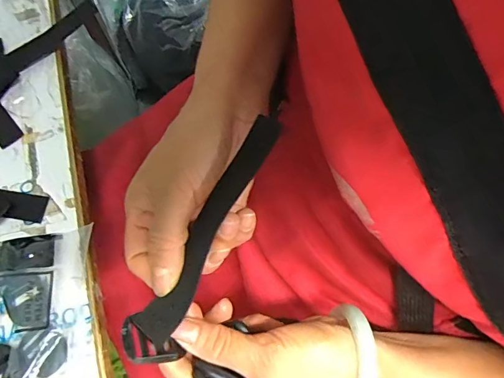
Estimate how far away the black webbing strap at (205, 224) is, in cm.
24.1
